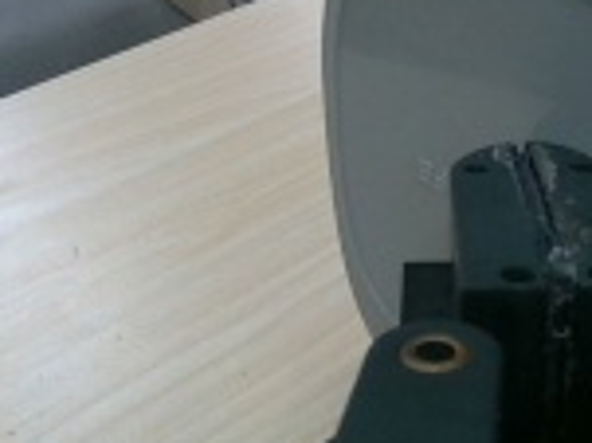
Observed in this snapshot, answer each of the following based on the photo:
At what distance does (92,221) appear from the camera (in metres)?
0.372

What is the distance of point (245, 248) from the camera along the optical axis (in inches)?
13.42

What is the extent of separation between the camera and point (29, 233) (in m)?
0.373

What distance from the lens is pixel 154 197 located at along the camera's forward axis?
1.237 ft

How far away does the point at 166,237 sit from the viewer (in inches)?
13.99

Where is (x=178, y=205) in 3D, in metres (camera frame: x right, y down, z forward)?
(-0.047, -0.007, 0.369)

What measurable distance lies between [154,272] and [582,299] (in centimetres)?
27.4

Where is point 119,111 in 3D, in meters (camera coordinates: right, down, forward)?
(-0.084, -0.055, 0.439)

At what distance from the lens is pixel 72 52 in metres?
1.997

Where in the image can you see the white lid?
(566, 96)

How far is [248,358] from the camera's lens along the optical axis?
297mm

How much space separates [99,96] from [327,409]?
9.58 inches

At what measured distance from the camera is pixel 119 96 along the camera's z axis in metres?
0.451

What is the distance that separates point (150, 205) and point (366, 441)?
0.317 m

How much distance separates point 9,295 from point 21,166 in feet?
0.289
